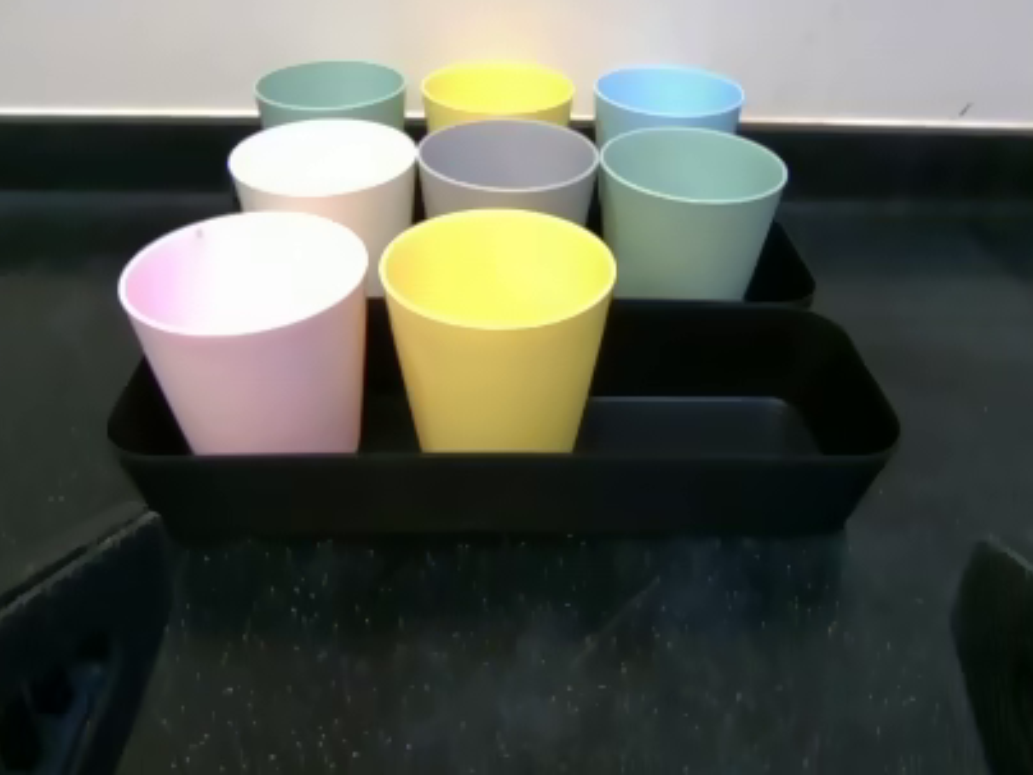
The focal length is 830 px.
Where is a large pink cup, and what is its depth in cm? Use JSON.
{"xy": [239, 290], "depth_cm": 28.0}
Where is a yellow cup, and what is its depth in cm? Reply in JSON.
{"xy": [499, 274], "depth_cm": 29.4}
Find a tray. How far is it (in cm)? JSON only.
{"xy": [773, 390], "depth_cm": 33.8}
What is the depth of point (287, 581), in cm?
26.7
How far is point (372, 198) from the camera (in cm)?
31.7
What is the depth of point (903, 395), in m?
0.354
